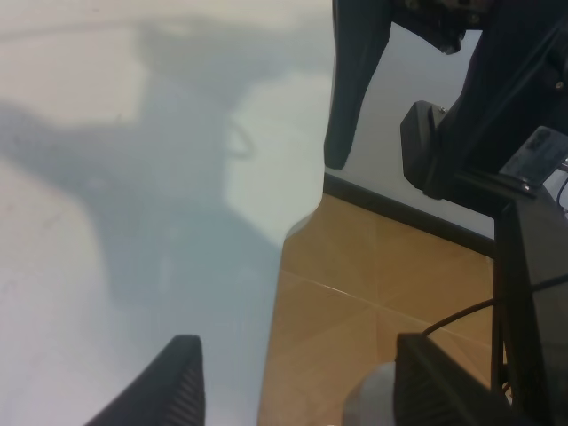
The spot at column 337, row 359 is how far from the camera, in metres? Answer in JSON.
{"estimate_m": 1.353}
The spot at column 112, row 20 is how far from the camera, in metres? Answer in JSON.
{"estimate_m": 0.396}
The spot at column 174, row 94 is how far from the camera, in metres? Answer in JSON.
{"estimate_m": 0.378}
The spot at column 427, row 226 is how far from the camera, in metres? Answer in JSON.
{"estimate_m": 1.810}
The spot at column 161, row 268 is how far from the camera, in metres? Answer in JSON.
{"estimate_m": 0.287}
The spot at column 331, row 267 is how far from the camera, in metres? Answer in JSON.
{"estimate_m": 1.535}
